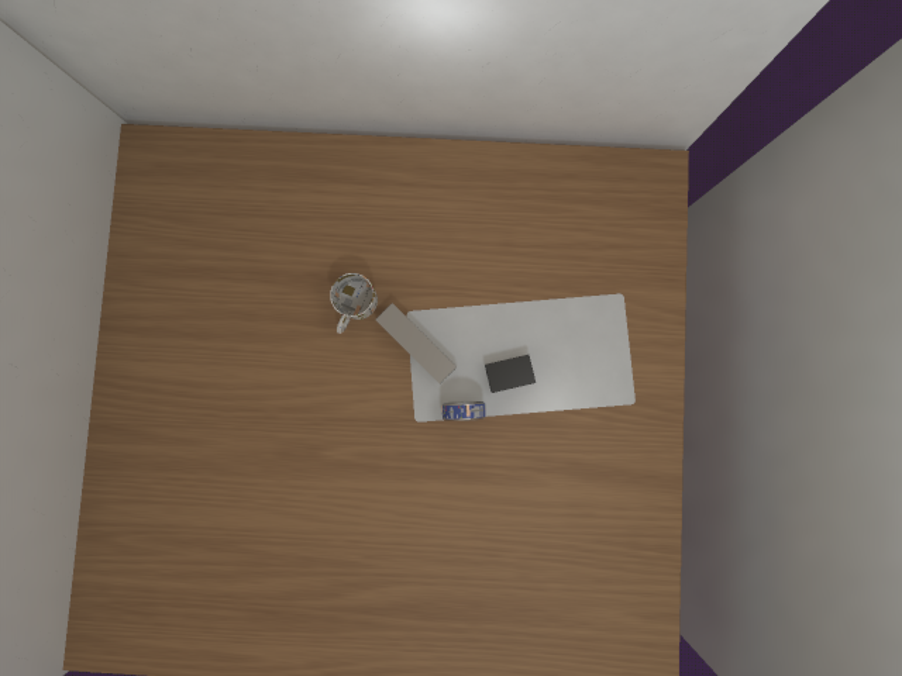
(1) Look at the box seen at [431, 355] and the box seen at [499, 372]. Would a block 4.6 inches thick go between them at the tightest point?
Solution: No
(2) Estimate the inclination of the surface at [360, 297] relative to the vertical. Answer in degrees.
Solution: 90 deg
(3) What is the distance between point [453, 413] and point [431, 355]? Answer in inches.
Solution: 5.1 inches
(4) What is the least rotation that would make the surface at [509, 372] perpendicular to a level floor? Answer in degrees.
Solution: 90 deg
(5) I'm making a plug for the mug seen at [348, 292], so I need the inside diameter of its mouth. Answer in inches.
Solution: 3.2 inches
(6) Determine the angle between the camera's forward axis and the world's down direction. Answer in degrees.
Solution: 5 deg
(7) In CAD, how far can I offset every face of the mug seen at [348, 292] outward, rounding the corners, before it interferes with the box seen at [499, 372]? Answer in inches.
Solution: 9.9 inches
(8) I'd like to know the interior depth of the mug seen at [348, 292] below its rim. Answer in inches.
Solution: 2.6 inches
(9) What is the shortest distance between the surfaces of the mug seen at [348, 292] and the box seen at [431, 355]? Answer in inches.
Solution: 0.7 inches
